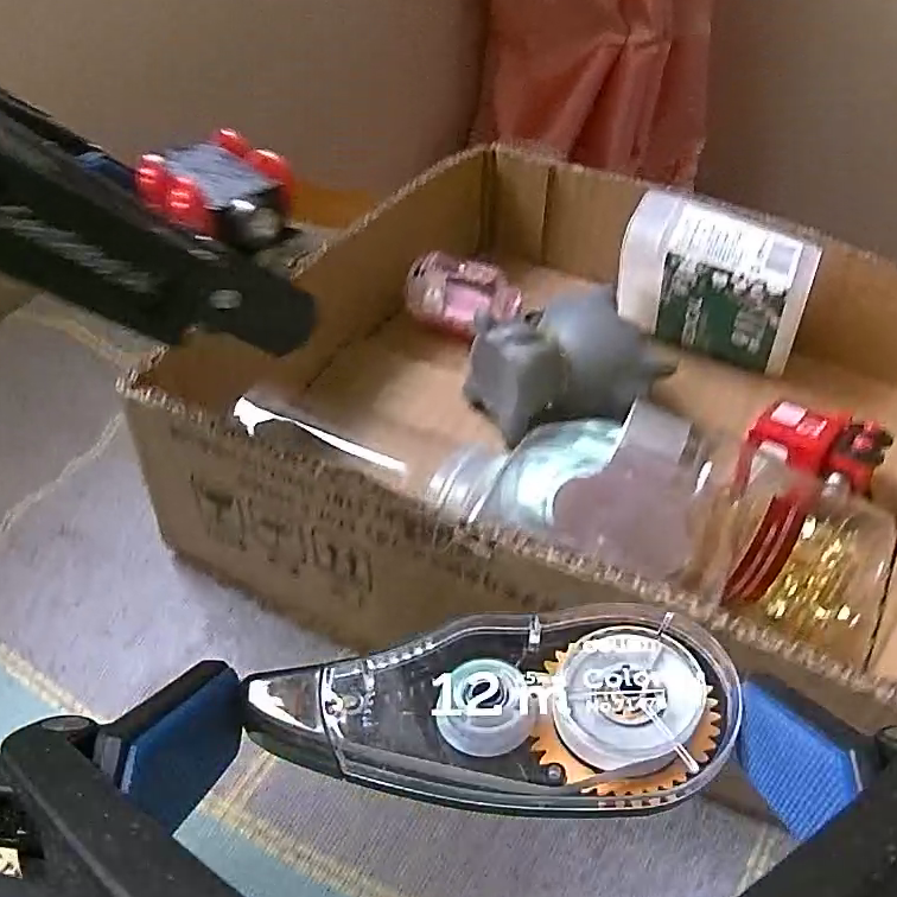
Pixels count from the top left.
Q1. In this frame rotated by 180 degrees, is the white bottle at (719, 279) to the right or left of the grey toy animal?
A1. left

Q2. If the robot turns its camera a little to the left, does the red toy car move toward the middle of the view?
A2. no

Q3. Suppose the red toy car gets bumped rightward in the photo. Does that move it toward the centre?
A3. no

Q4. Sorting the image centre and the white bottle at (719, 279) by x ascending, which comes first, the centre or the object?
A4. the centre

